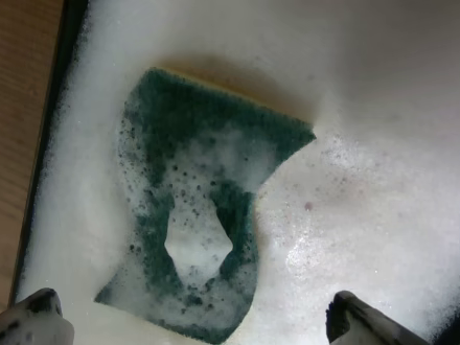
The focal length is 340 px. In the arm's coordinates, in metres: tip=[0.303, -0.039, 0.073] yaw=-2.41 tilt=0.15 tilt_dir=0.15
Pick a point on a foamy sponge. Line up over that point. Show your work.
Foamy sponge: pixel (206, 141)
Going straight down, the gripper lands at: (207, 224)
Offset right in the image ≈ -0.001 m
Offset up in the image ≈ 0.036 m
Image right, in the arm's axes = (cos(yaw), sin(yaw)) = (cos(-2.41), sin(-2.41)) = (-0.744, -0.668)
Image up, in the arm's axes = (-sin(yaw), cos(yaw)) = (0.668, -0.744)
Move = offset right × image right + offset up × image up = -0.001 × (-0.744, -0.668) + 0.036 × (0.668, -0.744) = (0.025, -0.026) m
Target = tip + move = (0.303, -0.039) + (0.025, -0.026) = (0.328, -0.065) m
Length of the move = √(0.025² + (-0.026)²) = 0.036 m
Already lined up (within 0.02 m)? 0.036 ≥ 0.02, so no
